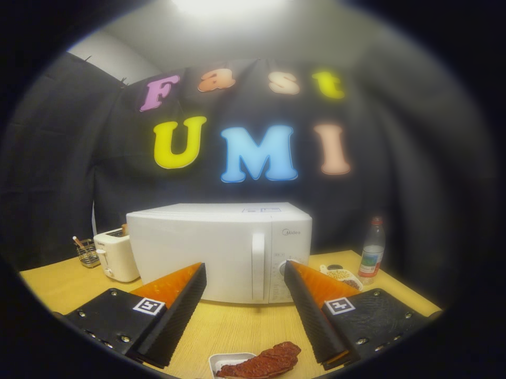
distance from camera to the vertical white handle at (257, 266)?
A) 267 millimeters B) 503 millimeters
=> A
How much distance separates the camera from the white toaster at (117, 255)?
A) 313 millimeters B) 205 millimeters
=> A
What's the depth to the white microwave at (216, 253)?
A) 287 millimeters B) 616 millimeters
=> A
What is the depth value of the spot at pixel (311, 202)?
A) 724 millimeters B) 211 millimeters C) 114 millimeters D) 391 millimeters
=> A
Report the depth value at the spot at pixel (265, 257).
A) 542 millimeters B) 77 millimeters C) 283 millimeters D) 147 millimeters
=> C
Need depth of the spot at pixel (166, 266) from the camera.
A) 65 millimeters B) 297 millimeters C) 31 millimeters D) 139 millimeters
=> B
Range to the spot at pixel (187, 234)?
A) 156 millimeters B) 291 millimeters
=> B
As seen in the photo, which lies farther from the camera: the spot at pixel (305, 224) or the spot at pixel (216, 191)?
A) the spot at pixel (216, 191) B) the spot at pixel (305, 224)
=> A
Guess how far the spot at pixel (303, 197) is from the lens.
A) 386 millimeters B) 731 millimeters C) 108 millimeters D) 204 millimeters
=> B
